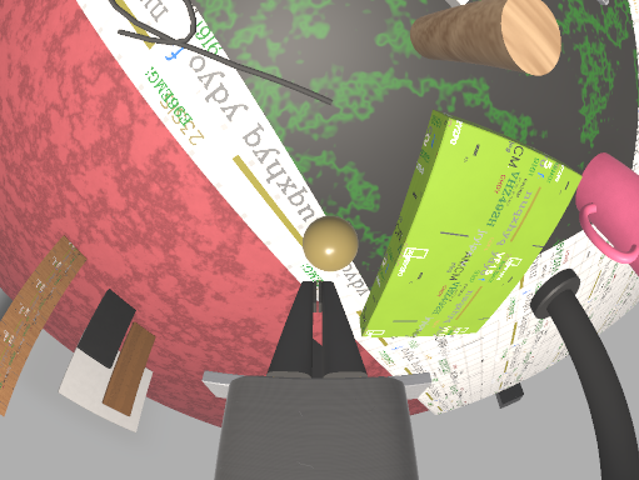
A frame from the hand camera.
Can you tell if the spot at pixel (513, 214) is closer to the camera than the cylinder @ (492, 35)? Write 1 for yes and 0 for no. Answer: 0
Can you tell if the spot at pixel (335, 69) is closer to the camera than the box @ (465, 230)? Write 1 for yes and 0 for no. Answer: 1
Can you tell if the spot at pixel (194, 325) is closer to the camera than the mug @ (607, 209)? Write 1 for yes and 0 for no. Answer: 0
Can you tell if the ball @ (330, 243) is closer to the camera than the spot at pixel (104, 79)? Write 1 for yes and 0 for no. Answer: 1
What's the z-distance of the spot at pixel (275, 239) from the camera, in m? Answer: roughly 0.211 metres
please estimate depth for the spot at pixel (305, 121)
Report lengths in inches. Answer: roughly 6.0 inches
